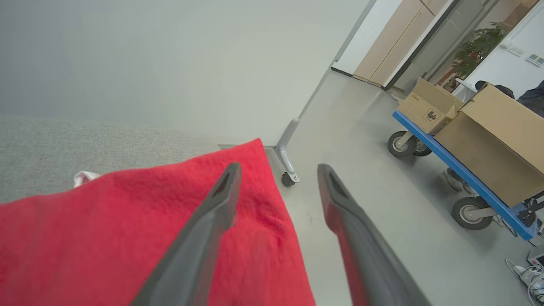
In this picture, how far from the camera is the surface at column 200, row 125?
661 mm
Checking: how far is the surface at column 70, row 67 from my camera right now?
426 mm
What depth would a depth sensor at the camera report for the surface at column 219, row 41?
514 mm
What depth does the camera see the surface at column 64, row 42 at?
396 mm
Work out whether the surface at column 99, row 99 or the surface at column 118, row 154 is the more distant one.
The surface at column 99, row 99
